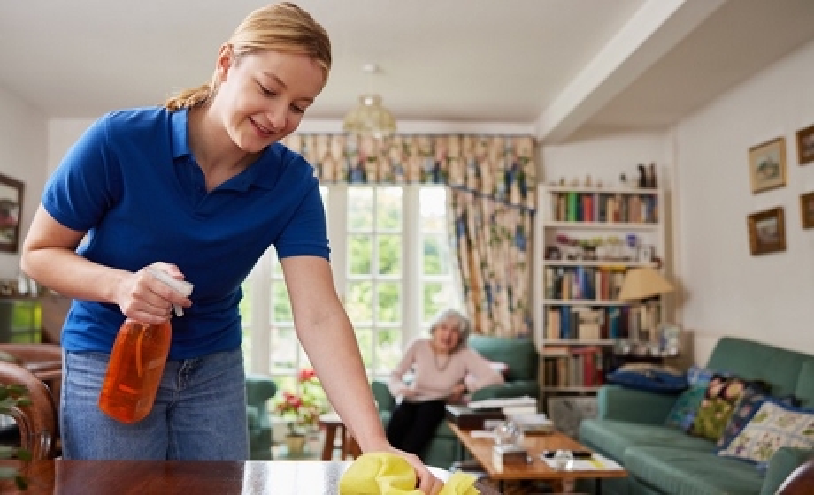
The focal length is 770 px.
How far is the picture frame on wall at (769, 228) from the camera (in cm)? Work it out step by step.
Edge pixels: (766, 210), (766, 253)
Actual size: about 25.6 cm
Apparent size = 253 - 210 = 43 px
Depth = focal length * actual size / apparent size = 770 * 25.6 / 43 = 458.4 cm
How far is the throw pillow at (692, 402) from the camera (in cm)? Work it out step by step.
Edge pixels: (702, 368), (676, 428)
Actual size: about 37.1 cm
Apparent size = sqrt((702 - 676)^2 + (428 - 368)^2) = 65 px
Depth = focal length * actual size / apparent size = 770 * 37.1 / 65 = 439.5 cm
